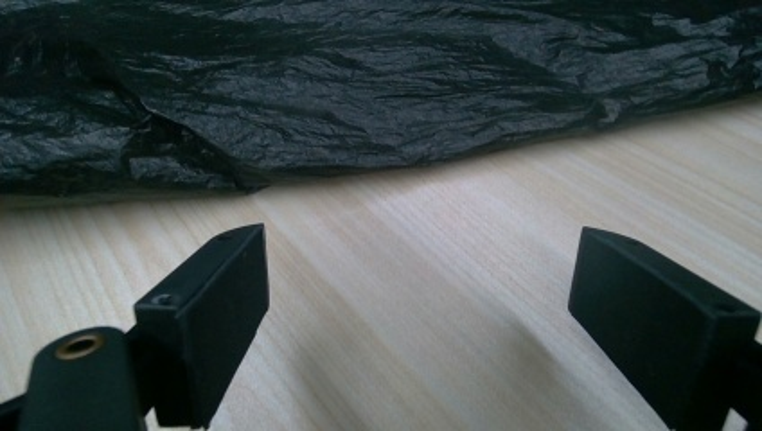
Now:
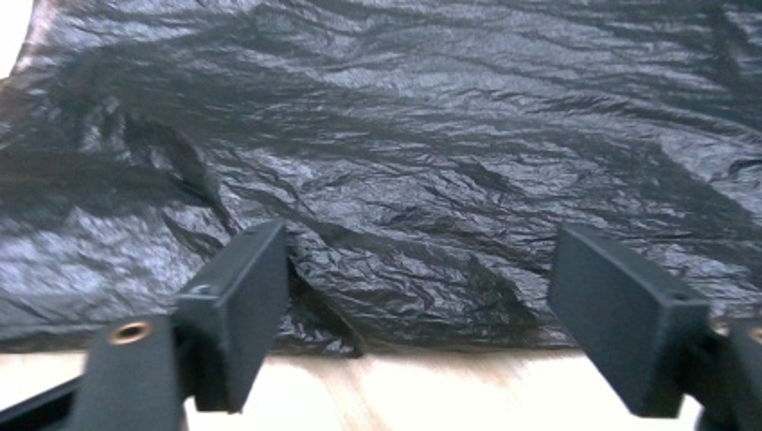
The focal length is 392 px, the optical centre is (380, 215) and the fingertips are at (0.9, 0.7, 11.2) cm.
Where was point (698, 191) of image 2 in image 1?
[514, 63]
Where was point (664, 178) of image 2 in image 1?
[488, 56]
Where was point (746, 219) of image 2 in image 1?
[549, 77]
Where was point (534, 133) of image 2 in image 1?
[390, 36]
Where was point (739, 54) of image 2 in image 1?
out of view
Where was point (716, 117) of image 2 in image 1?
[530, 11]
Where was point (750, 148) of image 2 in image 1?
[554, 30]
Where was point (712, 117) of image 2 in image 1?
[527, 11]
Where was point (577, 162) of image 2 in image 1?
[418, 48]
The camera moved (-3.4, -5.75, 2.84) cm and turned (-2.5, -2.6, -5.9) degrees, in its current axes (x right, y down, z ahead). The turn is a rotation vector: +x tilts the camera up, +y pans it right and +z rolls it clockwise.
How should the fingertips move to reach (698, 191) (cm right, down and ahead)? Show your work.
Same point in image 1: (514, 63)
Lens distortion: small
Without the rotation = (514, 63) rotated by (2.5, 2.6, 5.9) degrees = (553, 56)
Disparity in x = 553 - 698 = -145 px
Pixels from centre = 553 - 380 = 173 px
Depth = (focal length * move right - pixels from centre * move ahead) / disparity = (392 * (-3.4) - 173 * 2.84) / (-145) = (-1332.8 - 491.32) / (-145) = -1824.12 / (-145) = 12.6 cm
Right of the camera = (x - centre x) * depth / focal length = (698 - 380) * 12.6 / 392 = 10.2 cm
Down from the camera = (y - centre y) * depth / focal length = (191 - 215) * 12.6 / 392 = -0.8 cm
Offset = (right, down, depth) - fingertips = (10.2, -0.8, 12.6) - (0.9, 0.7, 11.2) = (9.3, -1.5, 1.4) cm
Is that point where the fingertips would close? no
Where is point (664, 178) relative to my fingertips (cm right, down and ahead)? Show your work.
Same point in image 1: (488, 56)
Lens distortion: small
Without the rotation = (488, 56) rotated by (2.5, 2.6, 5.9) degrees = (527, 47)
Disparity in x = 527 - 664 = -137 px
Pixels from centre = 527 - 380 = 147 px
Depth = (focal length * move right - pixels from centre * move ahead) / disparity = (392 * (-3.4) - 147 * 2.84) / (-137) = (-1332.8 - 417.48) / (-137) = -1750.28 / (-137) = 12.8 cm
Right of the camera = (x - centre x) * depth / focal length = (664 - 380) * 12.8 / 392 = 9.3 cm
Down from the camera = (y - centre y) * depth / focal length = (178 - 215) * 12.8 / 392 = -1.2 cm
Offset = (right, down, depth) - fingertips = (9.3, -1.2, 12.8) - (0.9, 0.7, 11.2) = (8.4, -1.9, 1.6) cm
Is that point where the fingertips would close? no
